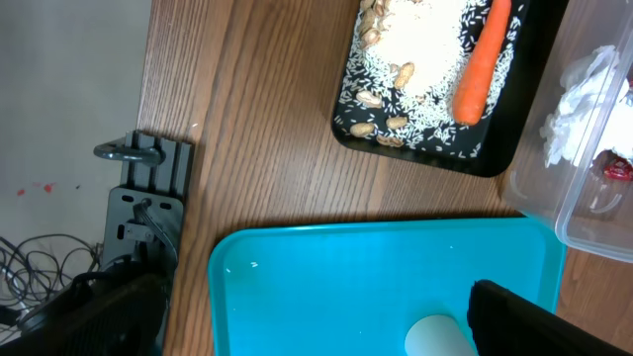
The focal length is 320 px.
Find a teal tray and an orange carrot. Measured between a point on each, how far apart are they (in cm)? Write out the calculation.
Teal tray: pixel (323, 290), depth ~ 37.5 cm
Orange carrot: pixel (471, 95), depth ~ 31.0 cm
Offset across the image ~ 25.4 cm
Depth offset = 37.5 - 31.0 = 6.5 cm
Total distance = sqrt(offset across the image**2 + depth offset**2) = sqrt(25.4**2 + 6.5**2) = 26.2 cm
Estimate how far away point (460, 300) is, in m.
0.396
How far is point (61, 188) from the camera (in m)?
1.103
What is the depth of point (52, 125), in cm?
105.3
